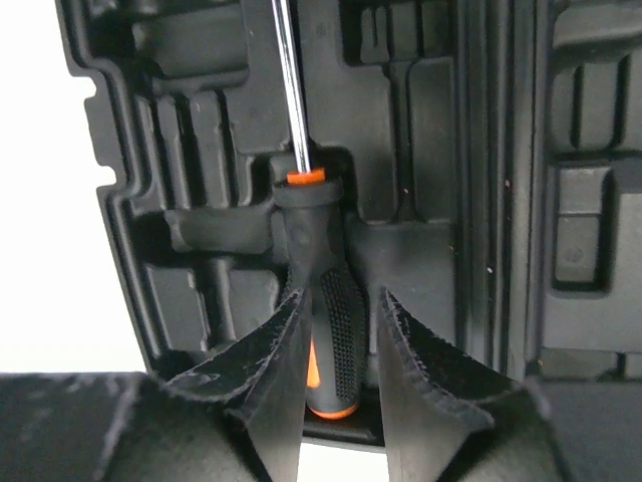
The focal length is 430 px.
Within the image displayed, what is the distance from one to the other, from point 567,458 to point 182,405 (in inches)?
1.21

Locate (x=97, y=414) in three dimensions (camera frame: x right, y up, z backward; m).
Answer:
(-0.016, -0.012, -0.030)

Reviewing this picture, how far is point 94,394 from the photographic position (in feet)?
0.104

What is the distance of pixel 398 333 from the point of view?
0.319 ft

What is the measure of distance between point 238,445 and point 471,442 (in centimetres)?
2.5

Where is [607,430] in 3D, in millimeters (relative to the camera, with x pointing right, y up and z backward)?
(19, -13, -27)

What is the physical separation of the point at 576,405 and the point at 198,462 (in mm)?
36

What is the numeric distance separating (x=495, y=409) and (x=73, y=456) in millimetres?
33

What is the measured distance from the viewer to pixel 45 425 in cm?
3.0

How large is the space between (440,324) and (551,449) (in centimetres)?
14.0

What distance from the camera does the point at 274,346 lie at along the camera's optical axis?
9.1 centimetres

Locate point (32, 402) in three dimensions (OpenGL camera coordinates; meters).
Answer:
(-0.021, -0.012, -0.031)

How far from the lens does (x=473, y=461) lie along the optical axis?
4.5cm

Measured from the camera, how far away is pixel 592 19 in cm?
12.6

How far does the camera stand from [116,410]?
0.030 m

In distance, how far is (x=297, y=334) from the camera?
9.8cm

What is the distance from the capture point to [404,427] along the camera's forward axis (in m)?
0.075
